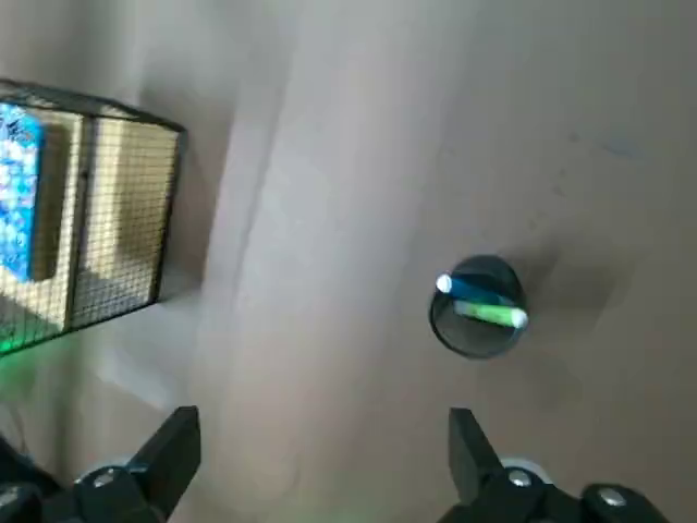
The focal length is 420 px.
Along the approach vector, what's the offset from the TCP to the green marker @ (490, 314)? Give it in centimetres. ~25.1cm.
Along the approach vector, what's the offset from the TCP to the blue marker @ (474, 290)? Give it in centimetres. ~24.9cm.
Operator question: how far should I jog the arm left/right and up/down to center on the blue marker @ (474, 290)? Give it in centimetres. 12.6cm to the right, 0.0cm up.
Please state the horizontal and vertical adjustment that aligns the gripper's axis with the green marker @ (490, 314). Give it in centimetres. 14.3cm to the right, 2.4cm down.
